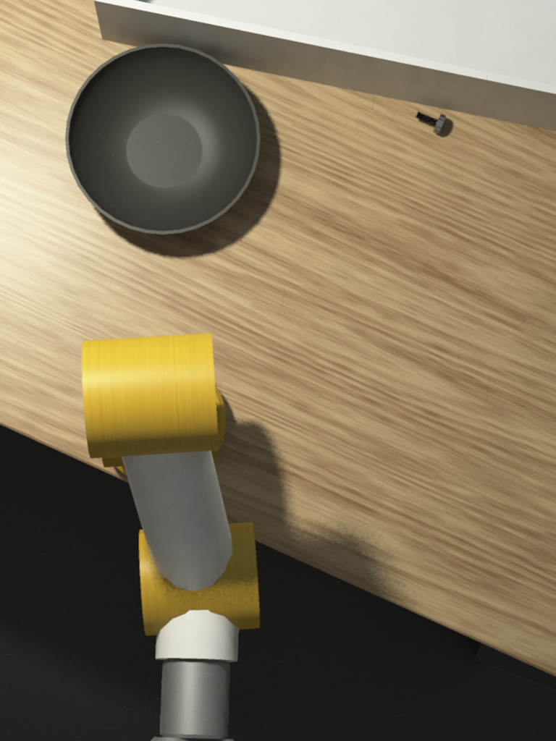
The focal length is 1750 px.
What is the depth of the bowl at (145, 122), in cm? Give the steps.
Physical size ≈ 17.8 cm
Edges: (94, 71), (230, 206)
Size in pixels = sqrt((230 - 94)^2 + (206 - 71)^2) = 192 px
Depth = focal length * physical size / size in pixels = 1750 * 17.8 / 192 = 162.2 cm
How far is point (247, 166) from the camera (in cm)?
163.6
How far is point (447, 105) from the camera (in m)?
1.673
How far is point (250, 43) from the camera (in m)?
1.600
